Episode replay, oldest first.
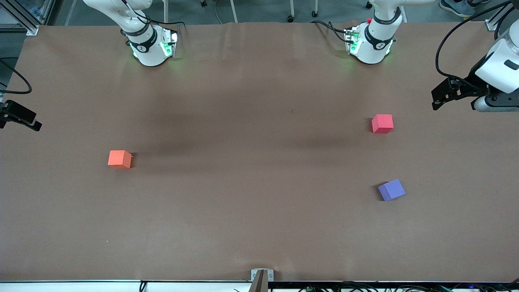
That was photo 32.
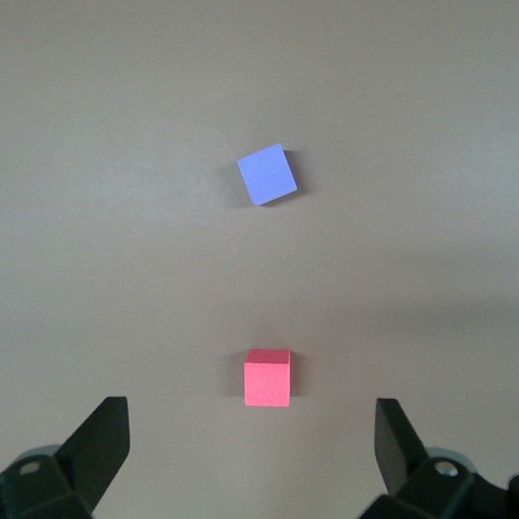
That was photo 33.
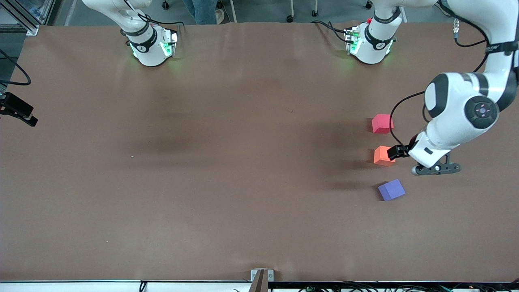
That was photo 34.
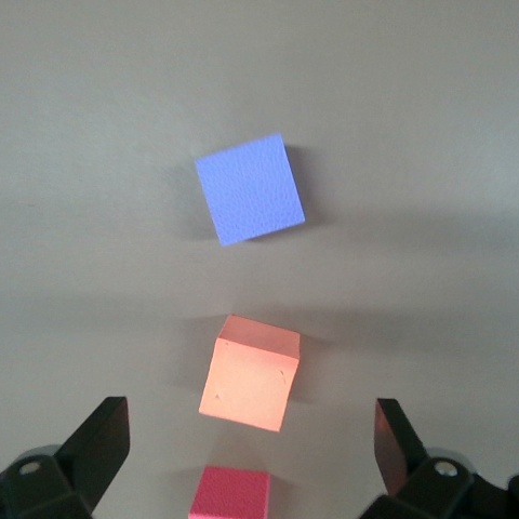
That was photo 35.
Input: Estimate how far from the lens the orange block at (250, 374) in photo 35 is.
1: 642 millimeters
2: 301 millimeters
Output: 2: 301 millimeters
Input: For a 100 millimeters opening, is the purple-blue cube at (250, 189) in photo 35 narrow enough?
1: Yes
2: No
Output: 1: Yes
